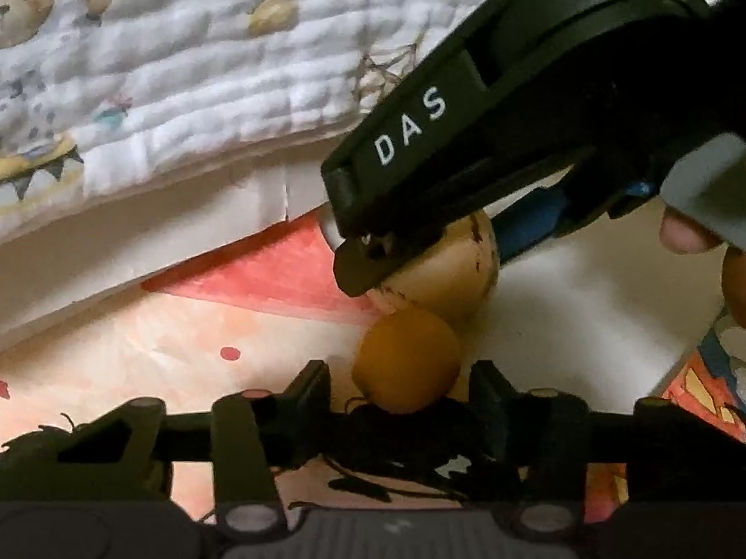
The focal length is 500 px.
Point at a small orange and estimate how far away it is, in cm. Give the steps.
Location: (407, 362)
Edges: (369, 400), (445, 323)
Span in pixels = √((445 - 369)² + (400 - 323)²) = 108 px
Actual span ≈ 3.4 cm
Depth = focal length · actual span / span in pixels = 500 · 3.4 / 108 = 15.7 cm
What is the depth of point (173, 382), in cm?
16.3
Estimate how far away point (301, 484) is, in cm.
13.9
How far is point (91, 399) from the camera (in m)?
0.151
